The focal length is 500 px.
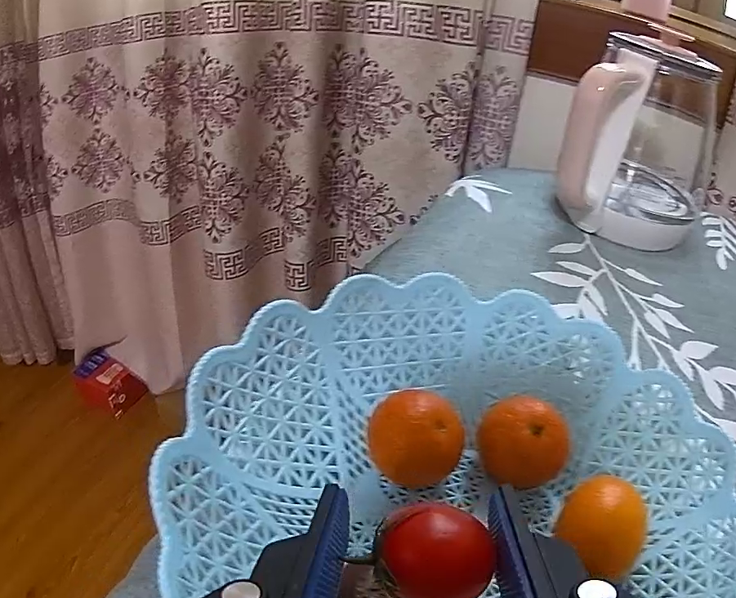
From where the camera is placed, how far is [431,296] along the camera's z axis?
0.756 ft

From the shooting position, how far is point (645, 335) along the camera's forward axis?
300 millimetres

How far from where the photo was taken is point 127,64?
752 millimetres

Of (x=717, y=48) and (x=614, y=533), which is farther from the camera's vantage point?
(x=717, y=48)

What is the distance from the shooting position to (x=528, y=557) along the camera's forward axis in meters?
0.083

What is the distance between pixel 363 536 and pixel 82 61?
1.073m

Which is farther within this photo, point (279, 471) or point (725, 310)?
point (725, 310)

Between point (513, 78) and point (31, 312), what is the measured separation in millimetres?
1290

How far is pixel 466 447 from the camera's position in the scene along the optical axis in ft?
0.707

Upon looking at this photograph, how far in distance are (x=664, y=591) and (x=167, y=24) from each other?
3.180 feet

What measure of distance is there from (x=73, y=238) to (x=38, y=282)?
0.294 m

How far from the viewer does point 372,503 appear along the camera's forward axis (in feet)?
0.609

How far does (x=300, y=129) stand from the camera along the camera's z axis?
0.677 metres

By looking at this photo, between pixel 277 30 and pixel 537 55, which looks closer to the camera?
pixel 537 55

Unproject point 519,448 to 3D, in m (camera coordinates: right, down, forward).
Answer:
(0.059, 0.058, 0.186)

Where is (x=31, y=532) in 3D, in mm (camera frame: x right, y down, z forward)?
(-783, 483, 862)

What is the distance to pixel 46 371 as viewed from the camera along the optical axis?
50.27 inches

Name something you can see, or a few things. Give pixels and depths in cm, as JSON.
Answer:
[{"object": "light blue lattice basket", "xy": [339, 363], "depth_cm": 21.2}, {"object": "red tomato", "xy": [439, 556], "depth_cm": 9.4}]
